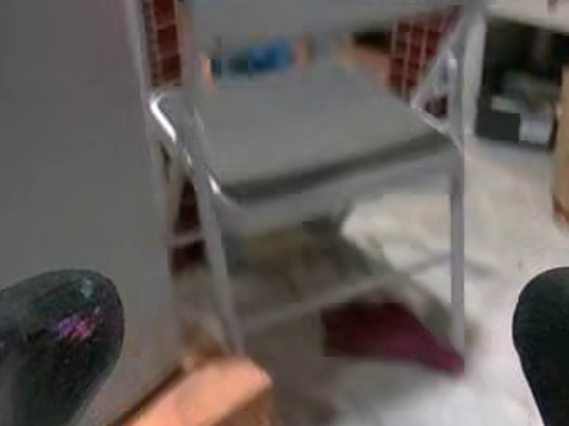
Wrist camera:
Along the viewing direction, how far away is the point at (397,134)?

approx. 96.5 cm

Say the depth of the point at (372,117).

approx. 100.4 cm

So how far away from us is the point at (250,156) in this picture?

approx. 91.7 cm

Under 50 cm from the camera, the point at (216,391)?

no

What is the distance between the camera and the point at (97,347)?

approx. 9.3 cm

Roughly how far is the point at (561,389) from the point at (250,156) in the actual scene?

approx. 83.6 cm

